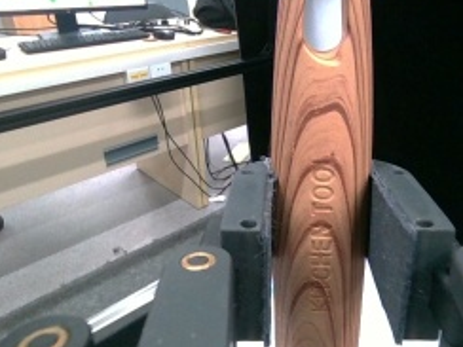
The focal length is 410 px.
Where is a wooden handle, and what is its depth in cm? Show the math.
Location: (323, 78)
Edges: (276, 172), (369, 172)
Apparent size = 369 - 276 = 93 px
Physical size ~ 2.5 cm
Distance from the camera = focal length * physical size / apparent size = 410 * 2.5 / 93 = 11.0 cm
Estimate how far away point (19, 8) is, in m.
1.466
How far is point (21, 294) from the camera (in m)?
1.455
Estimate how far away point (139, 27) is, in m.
1.746
